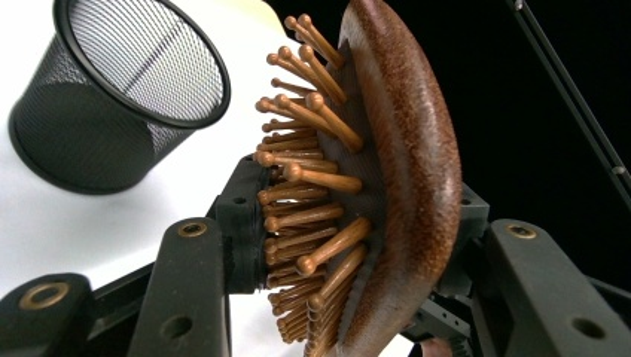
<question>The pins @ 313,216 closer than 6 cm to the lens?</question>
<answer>no</answer>
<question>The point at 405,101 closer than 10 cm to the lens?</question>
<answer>yes</answer>
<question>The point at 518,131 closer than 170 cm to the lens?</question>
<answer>yes</answer>
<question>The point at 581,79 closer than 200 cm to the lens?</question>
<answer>yes</answer>
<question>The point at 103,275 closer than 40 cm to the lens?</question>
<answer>yes</answer>
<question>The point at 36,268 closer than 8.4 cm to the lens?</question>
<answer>no</answer>
